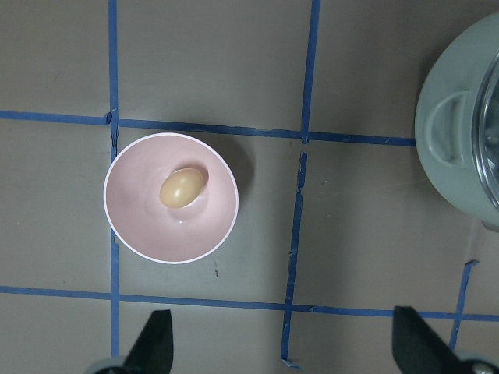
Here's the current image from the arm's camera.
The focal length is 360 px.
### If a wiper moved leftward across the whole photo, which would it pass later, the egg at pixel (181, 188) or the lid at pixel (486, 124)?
the egg

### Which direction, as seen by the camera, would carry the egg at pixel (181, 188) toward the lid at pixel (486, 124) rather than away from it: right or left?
right

